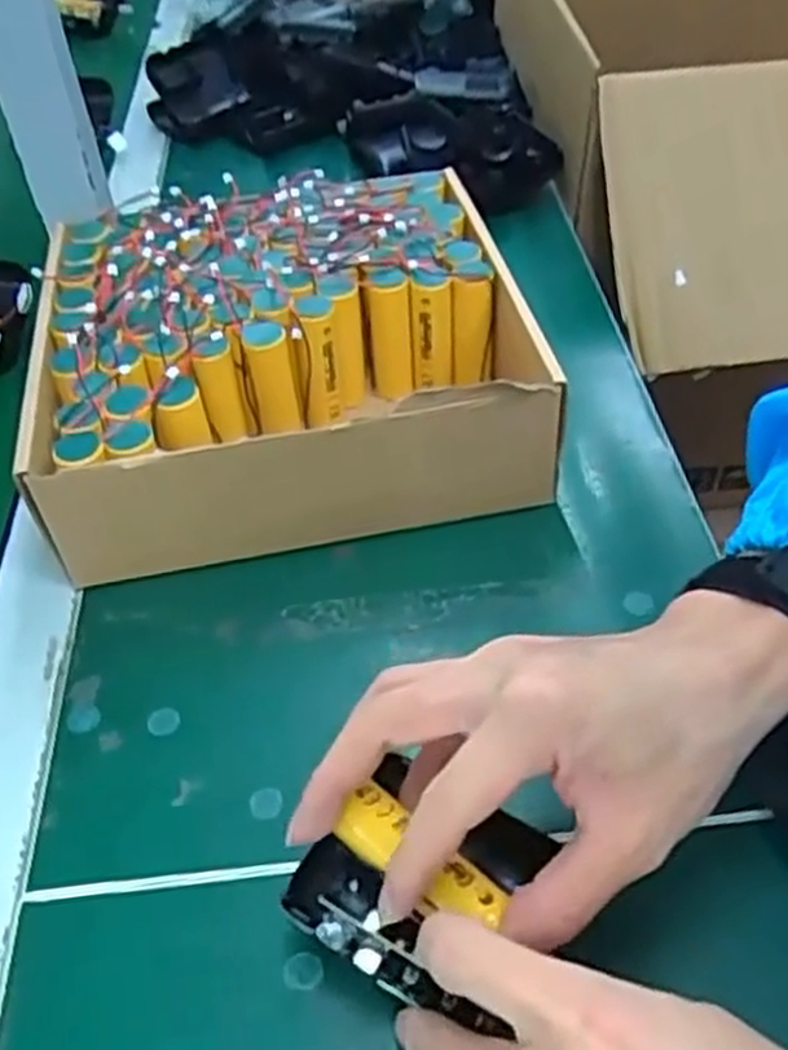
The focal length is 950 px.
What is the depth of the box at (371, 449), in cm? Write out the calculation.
Endpoints: (19, 488), (537, 325)
Real span: about 29.0 cm
Span in pixels = sqrt((537 - 19)^2 + (488 - 325)^2) = 543 px
Distance = focal length * real span / span in pixels = 950 * 29.0 / 543 = 50.7 cm
